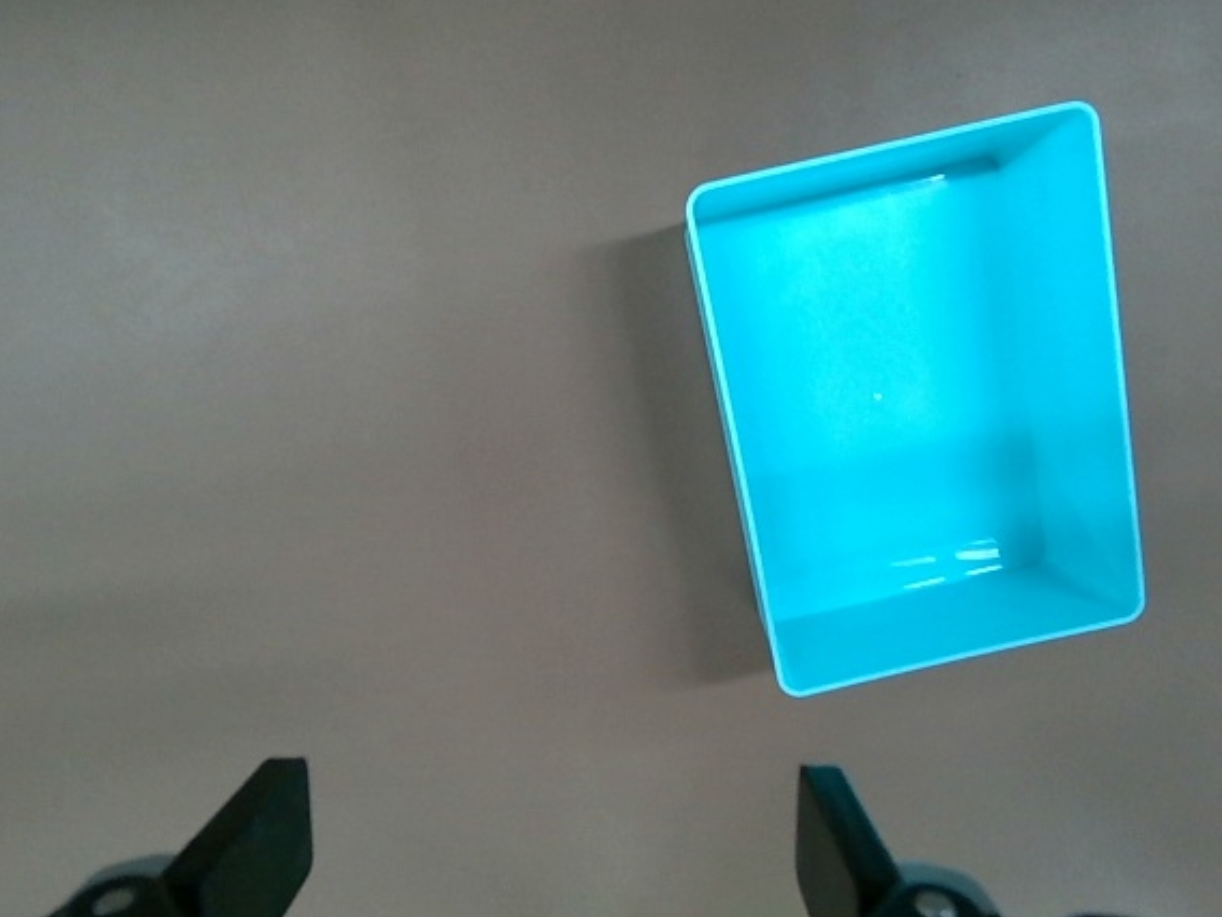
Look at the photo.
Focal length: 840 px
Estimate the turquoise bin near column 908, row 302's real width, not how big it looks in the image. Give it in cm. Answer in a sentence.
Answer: In reality, the turquoise bin near column 908, row 302 is 25.1 cm wide.
